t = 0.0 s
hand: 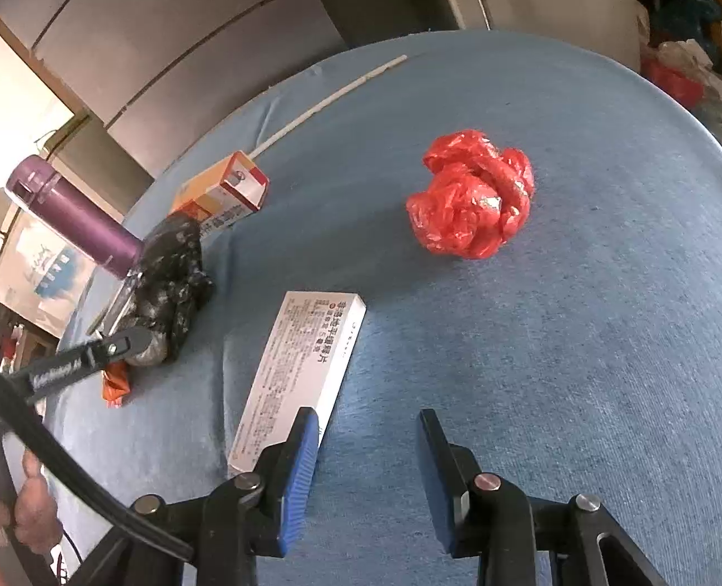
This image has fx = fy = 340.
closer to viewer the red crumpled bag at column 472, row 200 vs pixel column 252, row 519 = pixel column 252, row 519
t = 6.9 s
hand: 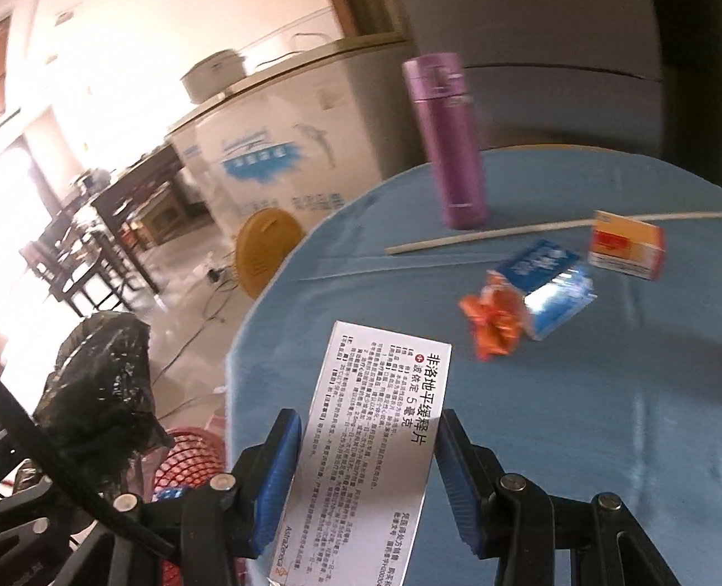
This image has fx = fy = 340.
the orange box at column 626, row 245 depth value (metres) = 0.278
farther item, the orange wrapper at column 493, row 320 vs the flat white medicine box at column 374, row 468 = orange wrapper
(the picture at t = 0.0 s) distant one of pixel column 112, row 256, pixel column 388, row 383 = pixel column 112, row 256
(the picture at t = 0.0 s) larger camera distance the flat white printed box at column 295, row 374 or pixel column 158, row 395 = pixel column 158, row 395
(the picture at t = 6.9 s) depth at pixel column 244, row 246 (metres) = 1.088
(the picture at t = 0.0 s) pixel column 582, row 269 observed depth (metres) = 0.152
